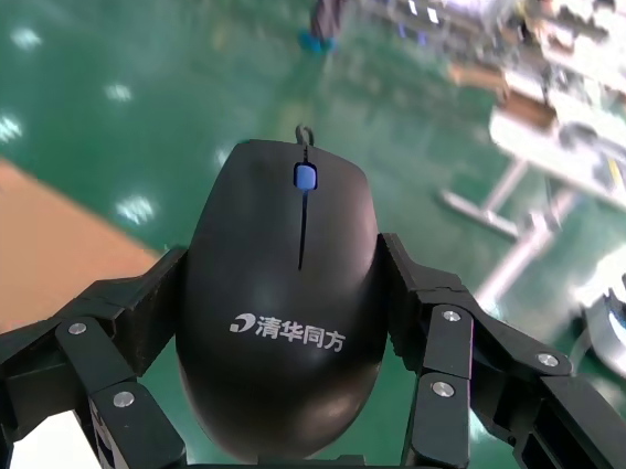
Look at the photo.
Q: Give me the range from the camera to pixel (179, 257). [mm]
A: 143 millimeters
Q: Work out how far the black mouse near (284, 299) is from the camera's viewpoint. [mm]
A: 124 millimeters
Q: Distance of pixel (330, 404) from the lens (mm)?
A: 122 millimeters
